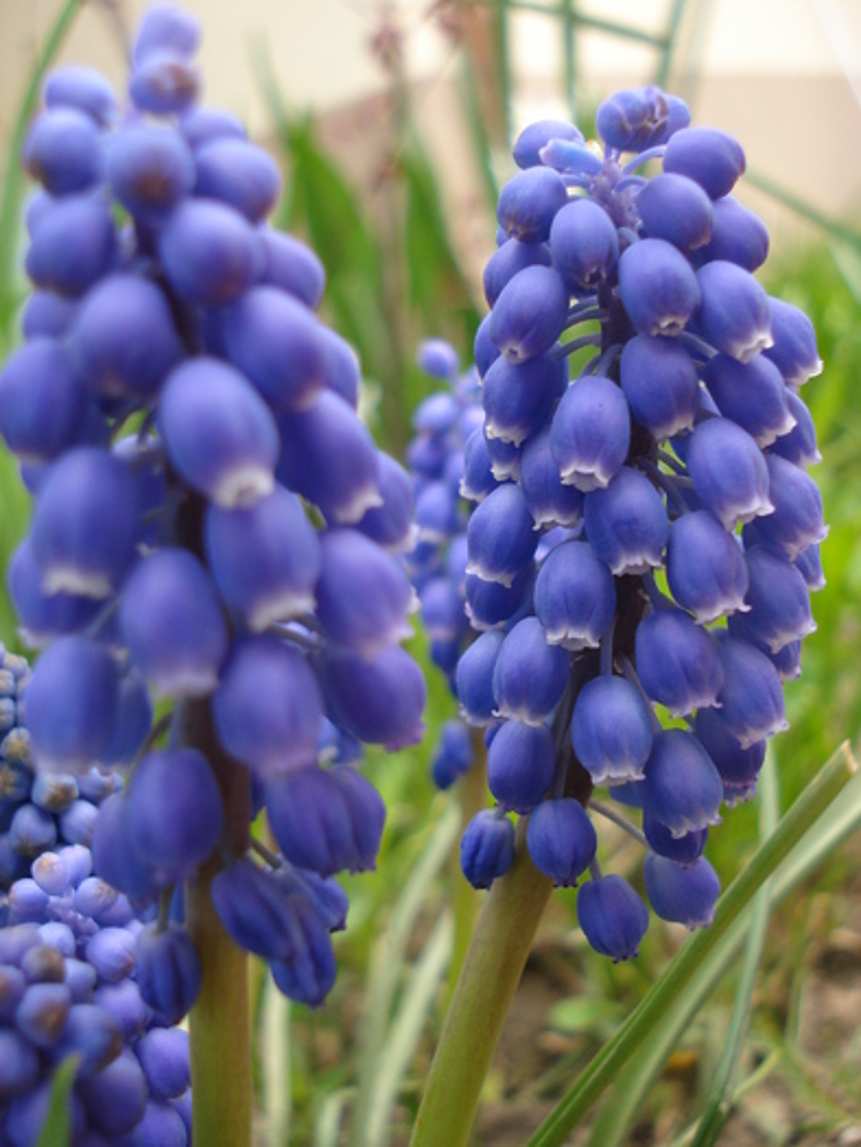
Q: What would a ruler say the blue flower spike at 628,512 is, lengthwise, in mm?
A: 50 millimeters
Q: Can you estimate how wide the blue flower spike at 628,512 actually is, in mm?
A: 24 millimeters
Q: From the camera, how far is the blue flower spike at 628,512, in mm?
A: 104 millimeters
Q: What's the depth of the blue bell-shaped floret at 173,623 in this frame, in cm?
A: 8.7 centimeters
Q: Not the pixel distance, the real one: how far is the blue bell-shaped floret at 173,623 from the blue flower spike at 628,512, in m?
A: 0.029 meters
